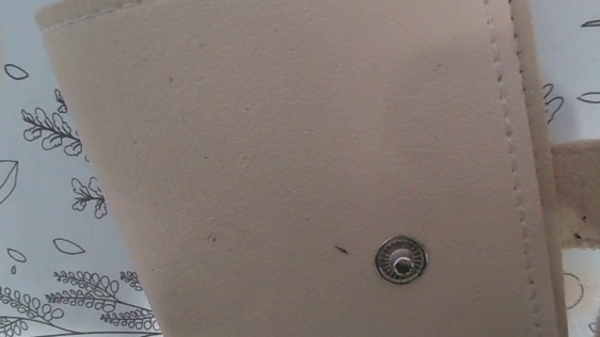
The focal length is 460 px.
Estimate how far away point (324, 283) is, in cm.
7.8
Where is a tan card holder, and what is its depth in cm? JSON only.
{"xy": [303, 96], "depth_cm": 6.9}
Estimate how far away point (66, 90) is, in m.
0.07
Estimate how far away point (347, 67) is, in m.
0.07
